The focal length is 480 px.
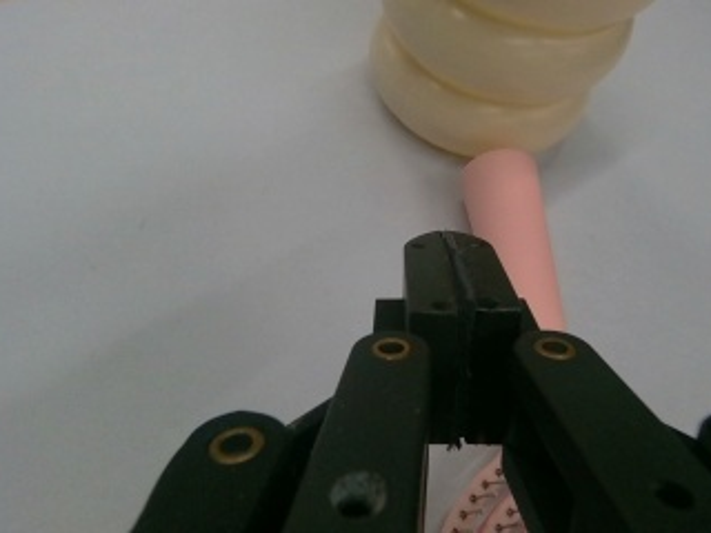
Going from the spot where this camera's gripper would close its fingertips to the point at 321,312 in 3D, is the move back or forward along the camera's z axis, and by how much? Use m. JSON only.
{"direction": "forward", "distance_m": 0.064}

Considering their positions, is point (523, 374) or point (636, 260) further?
point (636, 260)

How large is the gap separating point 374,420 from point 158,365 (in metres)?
0.121

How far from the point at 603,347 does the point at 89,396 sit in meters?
0.178

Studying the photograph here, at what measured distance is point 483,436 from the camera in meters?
0.082

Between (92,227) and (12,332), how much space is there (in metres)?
0.043

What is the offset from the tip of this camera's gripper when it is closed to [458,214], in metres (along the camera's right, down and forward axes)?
(0.025, -0.024, 0.091)

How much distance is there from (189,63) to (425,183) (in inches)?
4.82

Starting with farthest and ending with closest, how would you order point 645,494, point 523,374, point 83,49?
point 83,49 → point 523,374 → point 645,494

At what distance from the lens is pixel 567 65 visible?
0.548 feet

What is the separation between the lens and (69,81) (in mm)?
216

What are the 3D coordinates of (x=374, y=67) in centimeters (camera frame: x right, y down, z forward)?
(0.9, -8.7, 21.0)

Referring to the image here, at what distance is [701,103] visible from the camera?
254 millimetres

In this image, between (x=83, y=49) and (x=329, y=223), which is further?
(x=83, y=49)

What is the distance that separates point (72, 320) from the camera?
16.5 centimetres

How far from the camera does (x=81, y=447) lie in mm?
147

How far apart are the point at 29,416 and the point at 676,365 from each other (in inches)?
8.75

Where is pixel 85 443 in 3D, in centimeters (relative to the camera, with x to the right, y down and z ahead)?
(-7.9, 5.2, 14.8)

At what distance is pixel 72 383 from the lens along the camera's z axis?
15.6 centimetres

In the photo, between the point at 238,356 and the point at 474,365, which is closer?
the point at 474,365

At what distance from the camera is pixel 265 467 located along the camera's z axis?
0.057m

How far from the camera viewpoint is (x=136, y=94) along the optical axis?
215 millimetres

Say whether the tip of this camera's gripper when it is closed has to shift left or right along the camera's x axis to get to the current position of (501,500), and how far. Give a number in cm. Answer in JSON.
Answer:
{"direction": "right", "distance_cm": 2.5}

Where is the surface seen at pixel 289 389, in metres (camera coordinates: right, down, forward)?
(-0.021, 0.040, 0.160)

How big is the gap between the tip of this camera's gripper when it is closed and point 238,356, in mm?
83

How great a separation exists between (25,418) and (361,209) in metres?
0.130

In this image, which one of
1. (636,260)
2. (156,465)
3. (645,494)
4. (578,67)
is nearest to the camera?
(645,494)
